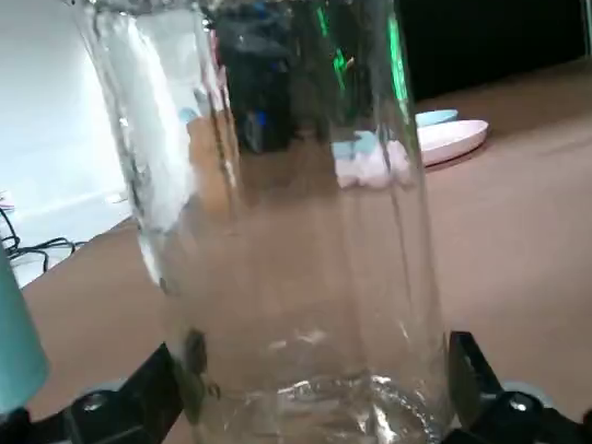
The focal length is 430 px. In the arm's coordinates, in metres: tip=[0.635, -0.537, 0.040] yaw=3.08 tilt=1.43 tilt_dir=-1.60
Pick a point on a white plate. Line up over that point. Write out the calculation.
White plate: at (457, 142)
Spot straight below the gripper: (354, 419)
Offset right in the image ~ 0.134 m
Offset up in the image ~ 0.370 m
Image right, in the arm's axes = (cos(yaw), sin(yaw)) = (cos(3.08), sin(3.08)) = (-0.998, 0.062)
Image up, in the arm's axes = (-sin(yaw), cos(yaw)) = (-0.062, -0.998)
Move = offset right * image right + offset up * image up = 0.134 * (-0.998, 0.062) + 0.370 * (-0.062, -0.998) = (-0.157, -0.361) m
New position = tip + move = (0.635, -0.537) + (-0.157, -0.361) = (0.478, -0.898) m
Length of the move = sqrt((-0.157)**2 + (-0.361)**2) = 0.394 m
Lined up to begin with (within 0.02 m)? 0.394 >= 0.02, so no
